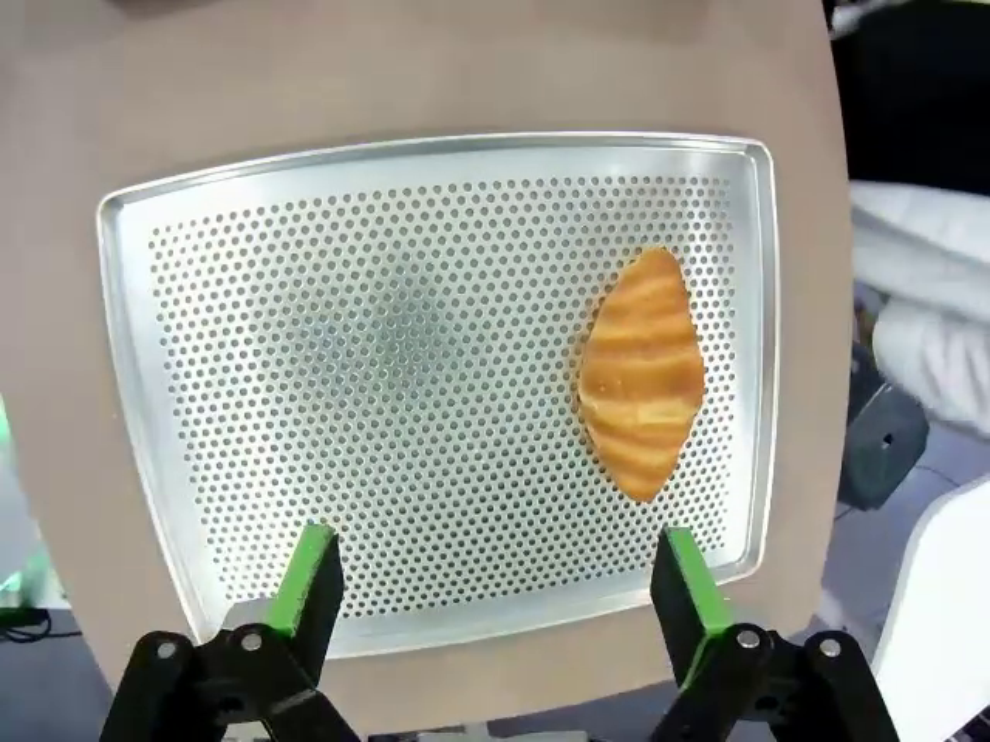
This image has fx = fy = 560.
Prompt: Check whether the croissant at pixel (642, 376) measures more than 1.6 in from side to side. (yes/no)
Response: Yes.

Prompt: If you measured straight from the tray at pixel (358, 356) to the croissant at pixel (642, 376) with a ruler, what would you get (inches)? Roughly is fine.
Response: 6 in.

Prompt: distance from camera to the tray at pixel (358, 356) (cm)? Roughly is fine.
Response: 30 cm.

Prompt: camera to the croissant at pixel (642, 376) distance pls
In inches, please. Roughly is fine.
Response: 11 in.

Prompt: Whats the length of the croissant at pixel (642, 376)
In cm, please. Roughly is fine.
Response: 14 cm.

